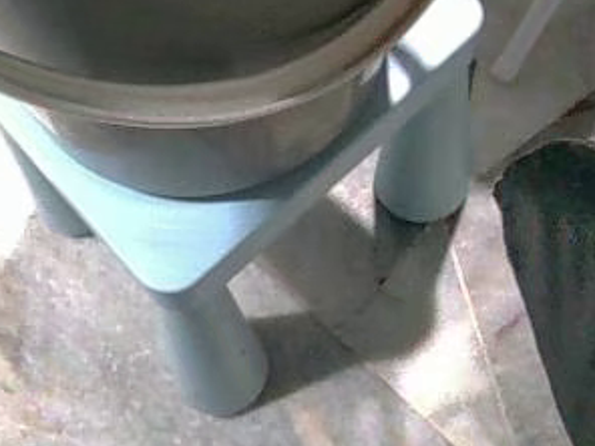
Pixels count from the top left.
**Depth check: is point (x=163, y=362) in front of the basket near (x=143, y=35) from the camera's point of view?**
No

**Ranking point (x=555, y=312) and point (x=477, y=396) by distance from the camera, which comes out farther?**
point (x=477, y=396)

**Depth ordering question: point (x=45, y=276) in front of point (x=384, y=91) relative to the camera?**
No

**How far away from the viewer does point (x=111, y=21) sit (cm)? Leave out the unit.**
29.0

**What's the depth to point (x=286, y=284) (cm)? Leave out the unit.**
77.0

